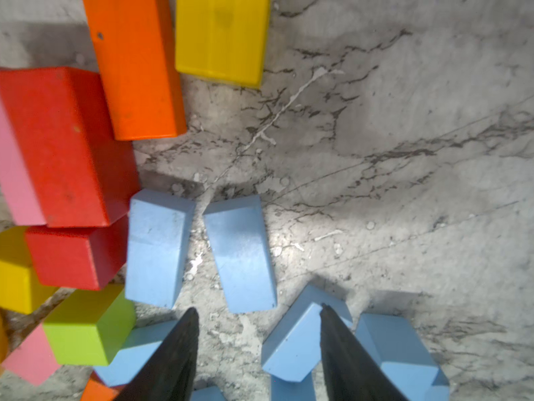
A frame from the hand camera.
Q1. If the red block seen at (x=82, y=170) were moved slightly leftward in the frame, would it get farther from the blue block seen at (x=291, y=353) in the image?
A1. Yes

Q2. From the camera's angle, does the blue block seen at (x=291, y=353) head right if it's pushed away from the red block seen at (x=82, y=170)?
A2. Yes

Q3. If the gripper and the blue brick seen at (x=160, y=212) were listed in the camera's left-to-right order, would the blue brick seen at (x=160, y=212) come last?
A3. No

Q4. Seen through the front of a slide of this image, which side holds the blue brick seen at (x=160, y=212), left or right?
A4. Left

Q5. To make the blue block seen at (x=291, y=353) as far from the camera as the red block seen at (x=82, y=170), which way would the blue block seen at (x=291, y=353) need to move, away from the camera or toward the camera?
A5. Toward the camera

Q6. If the red block seen at (x=82, y=170) were picked up and set down right beside the blue block seen at (x=291, y=353), would it have moved mostly toward the camera or away from the camera?
A6. Away from the camera

